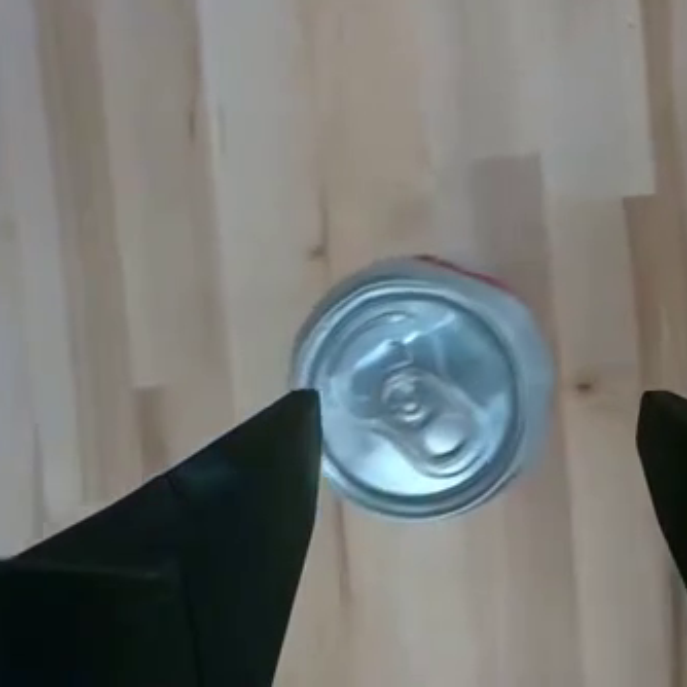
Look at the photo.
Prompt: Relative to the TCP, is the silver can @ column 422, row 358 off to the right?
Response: no

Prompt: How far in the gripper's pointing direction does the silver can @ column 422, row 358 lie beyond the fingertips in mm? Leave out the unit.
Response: 40

